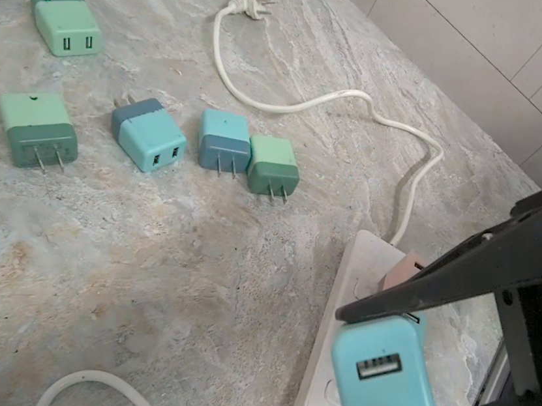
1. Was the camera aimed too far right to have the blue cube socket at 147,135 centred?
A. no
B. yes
B
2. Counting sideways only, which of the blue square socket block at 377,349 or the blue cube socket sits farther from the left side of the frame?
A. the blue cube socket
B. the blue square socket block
B
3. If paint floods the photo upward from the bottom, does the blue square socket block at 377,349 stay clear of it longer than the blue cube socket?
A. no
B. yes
A
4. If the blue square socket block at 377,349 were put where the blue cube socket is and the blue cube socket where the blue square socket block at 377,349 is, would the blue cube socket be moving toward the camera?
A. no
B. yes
B
